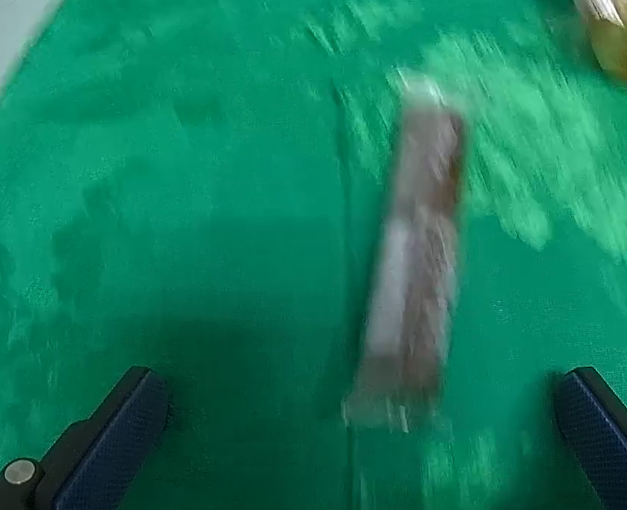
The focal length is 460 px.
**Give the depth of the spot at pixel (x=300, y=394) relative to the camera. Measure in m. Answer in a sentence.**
Along the camera's viewing axis, the spot at pixel (x=300, y=394) is 0.114 meters out.

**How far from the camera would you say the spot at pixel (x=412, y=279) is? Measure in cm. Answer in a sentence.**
In camera coordinates, the spot at pixel (x=412, y=279) has a depth of 10.8 centimeters.

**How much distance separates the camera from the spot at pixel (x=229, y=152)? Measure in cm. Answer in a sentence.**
From the viewpoint of this photo, the spot at pixel (x=229, y=152) is 15.4 centimeters away.

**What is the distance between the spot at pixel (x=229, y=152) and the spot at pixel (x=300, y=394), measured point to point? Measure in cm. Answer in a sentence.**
In the real scene, the spot at pixel (x=229, y=152) and the spot at pixel (x=300, y=394) are separated by 8.5 centimeters, point to point.

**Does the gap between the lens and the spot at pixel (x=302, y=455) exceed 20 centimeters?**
No

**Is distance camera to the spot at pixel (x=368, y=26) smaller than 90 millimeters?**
No

